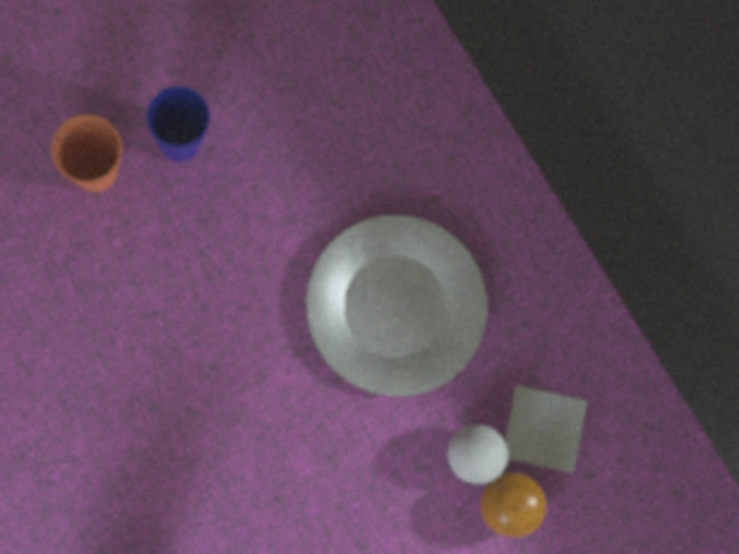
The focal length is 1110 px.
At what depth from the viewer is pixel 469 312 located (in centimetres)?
132.2

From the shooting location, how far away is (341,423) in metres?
1.295

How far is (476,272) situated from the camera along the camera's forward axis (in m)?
1.325

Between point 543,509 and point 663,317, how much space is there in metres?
0.504

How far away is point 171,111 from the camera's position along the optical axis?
126.5 centimetres

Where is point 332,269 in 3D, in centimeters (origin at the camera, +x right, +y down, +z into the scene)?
(-4.4, -0.8, 130.4)

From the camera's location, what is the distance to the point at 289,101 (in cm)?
133.5

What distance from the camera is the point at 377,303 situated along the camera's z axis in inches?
51.80

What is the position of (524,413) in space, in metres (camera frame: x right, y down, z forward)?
(0.180, 0.161, 1.327)

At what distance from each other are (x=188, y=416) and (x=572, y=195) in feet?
2.401

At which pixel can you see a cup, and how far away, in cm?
[87, 152], 128.6 cm

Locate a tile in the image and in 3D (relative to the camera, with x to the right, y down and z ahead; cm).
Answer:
(545, 428), at (20.5, 17.7, 132.9)

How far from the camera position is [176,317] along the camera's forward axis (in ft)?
4.203

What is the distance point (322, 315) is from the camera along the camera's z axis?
129.5 centimetres
